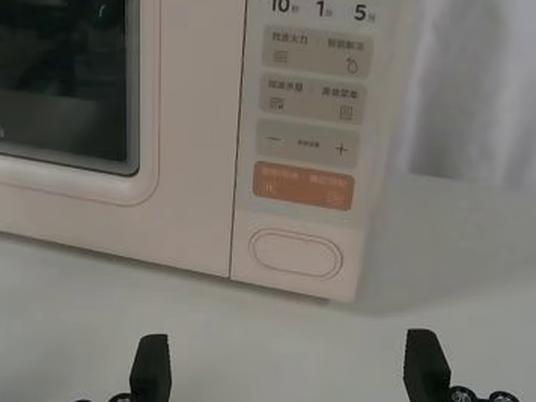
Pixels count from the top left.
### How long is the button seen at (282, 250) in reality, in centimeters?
5.7 centimeters

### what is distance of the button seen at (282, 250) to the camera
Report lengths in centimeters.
36.7 centimeters

